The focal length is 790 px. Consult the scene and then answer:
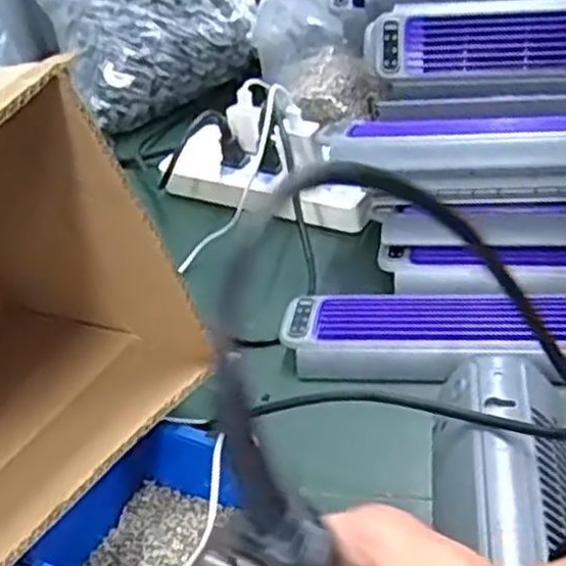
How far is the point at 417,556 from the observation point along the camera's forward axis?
0.746 feet

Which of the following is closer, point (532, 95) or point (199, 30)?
point (532, 95)

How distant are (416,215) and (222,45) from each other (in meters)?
0.391

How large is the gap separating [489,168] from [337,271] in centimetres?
19.7

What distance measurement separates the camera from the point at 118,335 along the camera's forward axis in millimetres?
631

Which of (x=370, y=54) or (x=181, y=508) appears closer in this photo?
(x=181, y=508)

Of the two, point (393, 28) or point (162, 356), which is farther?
point (393, 28)

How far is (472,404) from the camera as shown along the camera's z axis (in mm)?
457

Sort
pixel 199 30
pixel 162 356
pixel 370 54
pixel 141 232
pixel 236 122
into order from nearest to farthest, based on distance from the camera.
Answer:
pixel 141 232 < pixel 162 356 < pixel 370 54 < pixel 236 122 < pixel 199 30

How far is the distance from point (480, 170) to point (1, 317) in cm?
41.9

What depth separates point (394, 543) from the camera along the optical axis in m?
0.229

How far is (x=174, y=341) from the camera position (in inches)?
21.92

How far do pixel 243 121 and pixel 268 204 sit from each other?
3.60 inches

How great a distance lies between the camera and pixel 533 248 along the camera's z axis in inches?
24.87

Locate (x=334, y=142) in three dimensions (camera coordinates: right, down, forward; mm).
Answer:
(44, -114, 651)

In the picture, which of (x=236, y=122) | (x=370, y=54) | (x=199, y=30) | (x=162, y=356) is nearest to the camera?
(x=162, y=356)

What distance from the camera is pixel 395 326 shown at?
0.598 m

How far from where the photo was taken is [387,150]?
646 millimetres

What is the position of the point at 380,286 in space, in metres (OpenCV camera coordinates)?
(0.092, 0.004, 0.732)

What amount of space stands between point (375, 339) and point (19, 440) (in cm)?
26.5

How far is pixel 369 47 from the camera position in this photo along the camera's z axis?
713 mm

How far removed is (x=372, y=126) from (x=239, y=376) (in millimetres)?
236

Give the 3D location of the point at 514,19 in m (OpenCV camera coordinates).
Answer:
(0.196, -0.222, 0.658)
